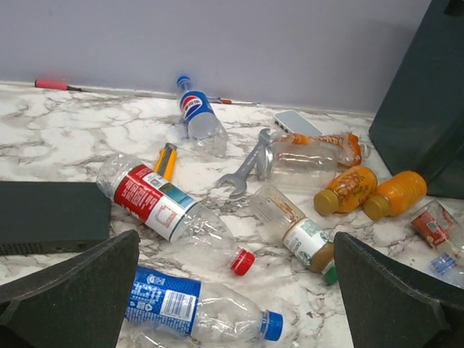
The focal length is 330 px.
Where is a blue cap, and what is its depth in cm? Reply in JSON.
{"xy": [273, 320], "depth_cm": 35.4}
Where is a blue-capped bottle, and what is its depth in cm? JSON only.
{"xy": [208, 136], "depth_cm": 57.2}
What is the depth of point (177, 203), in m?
0.405
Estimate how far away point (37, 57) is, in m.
0.606
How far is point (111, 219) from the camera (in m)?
0.446
